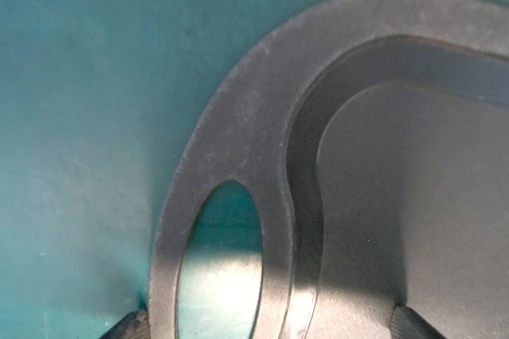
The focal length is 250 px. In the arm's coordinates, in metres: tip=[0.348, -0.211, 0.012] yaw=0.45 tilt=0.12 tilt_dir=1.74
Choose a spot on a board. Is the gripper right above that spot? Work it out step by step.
Board: at (459, 202)
Where the gripper would land: (274, 307)
Error right in the image: about 0.060 m
Error up in the image: about 0.043 m
Image right, in the arm's axes = (cos(yaw), sin(yaw)) = (cos(0.45), sin(0.45)) = (0.900, 0.435)
Image up, in the arm's axes = (-sin(yaw), cos(yaw)) = (-0.435, 0.900)
Move = error right * image right + error up * image up = 0.060 * (0.900, 0.435) + 0.043 * (-0.435, 0.900) = (0.035, 0.065) m
New position = tip + move = (0.348, -0.211) + (0.035, 0.065) = (0.383, -0.146) m
Distance to move = sqrt(0.035^2 + 0.065^2) = 0.074 m
Lined up (within 0.02 m)? 0.074 >= 0.02, so no
